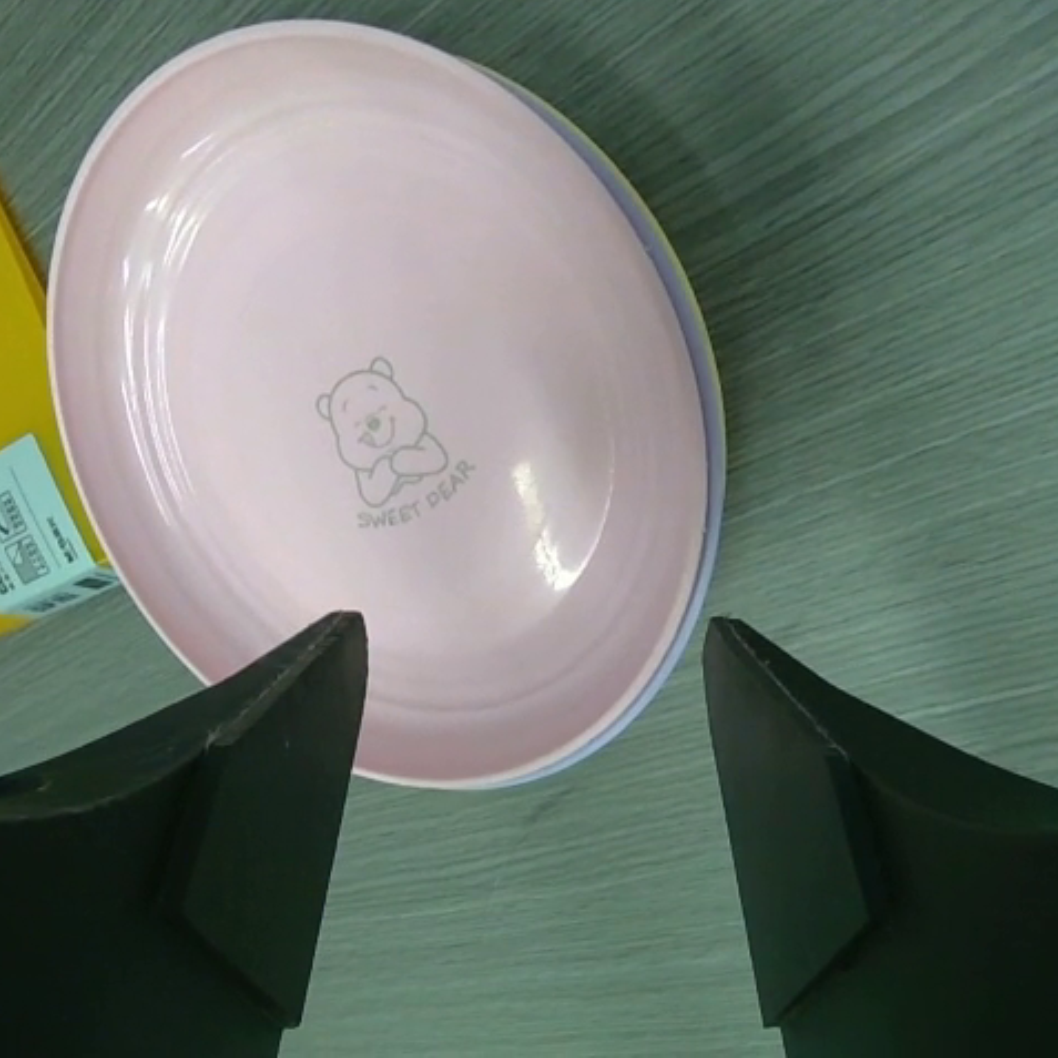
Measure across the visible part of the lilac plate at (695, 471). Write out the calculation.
True size ≈ 19.3 cm
Edge pixels: (64, 203), (704, 592)
Apparent size = √((704 - 64)² + (592 - 203)²) = 749 px
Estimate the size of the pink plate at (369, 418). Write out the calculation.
True size ≈ 19.2 cm
Edge pixels: (201, 48), (557, 760)
Apparent size = √((557 - 201)² + (760 - 48)²) = 796 px
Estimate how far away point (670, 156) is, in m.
0.210
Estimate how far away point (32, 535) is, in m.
0.321
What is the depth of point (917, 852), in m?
0.064
